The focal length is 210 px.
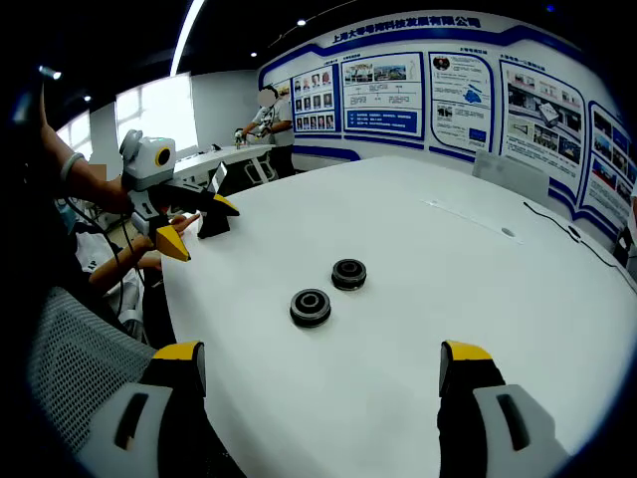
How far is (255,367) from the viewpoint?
0.554 feet

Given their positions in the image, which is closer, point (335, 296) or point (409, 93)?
point (335, 296)

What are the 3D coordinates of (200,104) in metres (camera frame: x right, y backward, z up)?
(-2.382, -2.903, 2.781)

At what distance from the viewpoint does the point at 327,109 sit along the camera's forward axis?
8.367ft

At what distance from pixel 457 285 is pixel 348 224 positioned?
0.226 m

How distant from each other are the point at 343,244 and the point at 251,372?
237mm

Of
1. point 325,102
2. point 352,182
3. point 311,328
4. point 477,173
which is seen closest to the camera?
point 311,328

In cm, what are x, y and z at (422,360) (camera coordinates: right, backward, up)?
(9.6, -16.4, -11.0)

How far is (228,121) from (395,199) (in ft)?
13.986

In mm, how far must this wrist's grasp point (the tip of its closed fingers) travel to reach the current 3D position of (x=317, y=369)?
67

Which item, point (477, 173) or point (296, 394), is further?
point (477, 173)

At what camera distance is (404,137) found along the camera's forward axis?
79.64 inches

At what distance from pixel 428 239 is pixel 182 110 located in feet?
15.020

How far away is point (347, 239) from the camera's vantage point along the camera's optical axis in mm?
353

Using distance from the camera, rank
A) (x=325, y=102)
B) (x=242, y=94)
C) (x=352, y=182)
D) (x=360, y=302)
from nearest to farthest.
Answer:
(x=360, y=302) → (x=352, y=182) → (x=325, y=102) → (x=242, y=94)

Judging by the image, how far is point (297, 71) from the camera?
8.307 feet

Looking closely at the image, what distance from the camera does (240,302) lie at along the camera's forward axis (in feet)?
0.793

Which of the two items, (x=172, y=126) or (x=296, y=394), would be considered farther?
(x=172, y=126)

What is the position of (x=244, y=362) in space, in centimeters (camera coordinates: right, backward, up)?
(-7.6, -17.3, -11.4)

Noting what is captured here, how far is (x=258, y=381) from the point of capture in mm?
156

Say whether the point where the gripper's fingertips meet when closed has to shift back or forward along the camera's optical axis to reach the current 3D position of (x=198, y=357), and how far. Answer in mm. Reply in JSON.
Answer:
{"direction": "back", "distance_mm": 38}

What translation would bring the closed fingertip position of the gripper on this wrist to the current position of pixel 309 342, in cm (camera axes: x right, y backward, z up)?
(-1.7, -6.9, -3.4)

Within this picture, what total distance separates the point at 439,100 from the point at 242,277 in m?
2.315

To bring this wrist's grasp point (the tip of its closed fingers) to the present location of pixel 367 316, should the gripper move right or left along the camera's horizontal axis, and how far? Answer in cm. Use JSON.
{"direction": "right", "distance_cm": 4.6}

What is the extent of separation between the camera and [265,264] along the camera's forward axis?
1.002 ft

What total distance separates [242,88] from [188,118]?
1.252 metres

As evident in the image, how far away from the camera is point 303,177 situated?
2.318 ft
